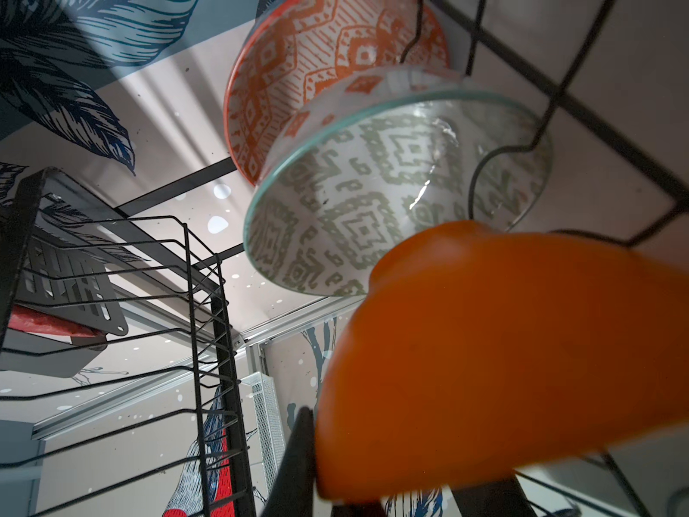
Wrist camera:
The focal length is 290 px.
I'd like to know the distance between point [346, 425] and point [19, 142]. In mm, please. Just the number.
386
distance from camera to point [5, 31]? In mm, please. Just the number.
197
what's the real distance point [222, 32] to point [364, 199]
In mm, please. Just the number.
216
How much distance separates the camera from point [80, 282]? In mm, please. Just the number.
271
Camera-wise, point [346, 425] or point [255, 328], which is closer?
point [346, 425]
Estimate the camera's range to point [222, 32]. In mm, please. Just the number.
245
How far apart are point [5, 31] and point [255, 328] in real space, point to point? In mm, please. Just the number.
596
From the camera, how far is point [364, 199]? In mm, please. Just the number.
154
